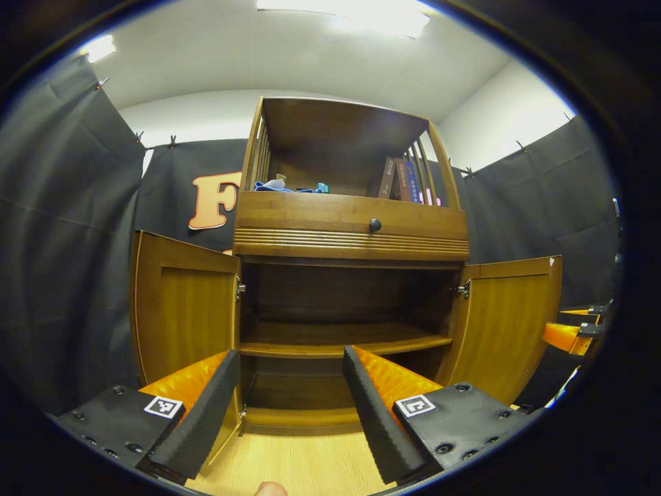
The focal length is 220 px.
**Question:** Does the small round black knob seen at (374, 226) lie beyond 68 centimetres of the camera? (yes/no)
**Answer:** No

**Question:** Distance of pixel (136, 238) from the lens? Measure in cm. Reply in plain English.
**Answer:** Looking through the camera, pixel (136, 238) is about 13.2 centimetres away.

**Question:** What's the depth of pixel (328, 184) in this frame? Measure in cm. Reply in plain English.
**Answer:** The depth of pixel (328, 184) is 88.2 centimetres.

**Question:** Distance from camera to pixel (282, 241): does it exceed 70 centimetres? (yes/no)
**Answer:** No

